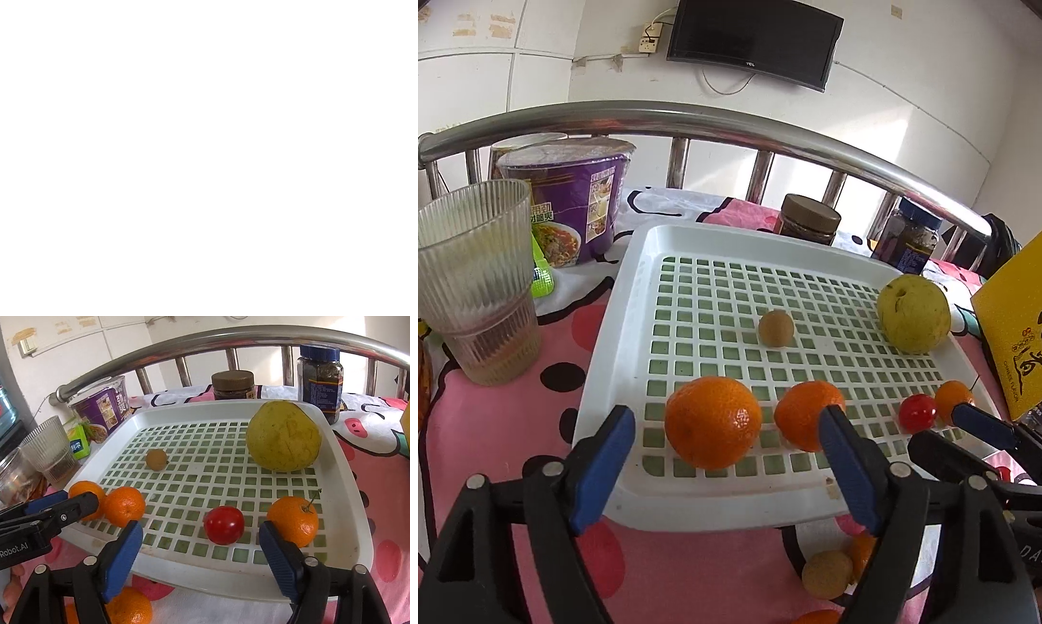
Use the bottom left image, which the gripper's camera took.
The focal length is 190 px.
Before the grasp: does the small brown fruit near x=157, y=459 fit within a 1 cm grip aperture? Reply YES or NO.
NO.
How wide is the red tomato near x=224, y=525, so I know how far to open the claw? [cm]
2.9
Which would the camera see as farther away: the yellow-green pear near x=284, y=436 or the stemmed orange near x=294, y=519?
yellow-green pear
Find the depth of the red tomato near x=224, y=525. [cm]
12.4
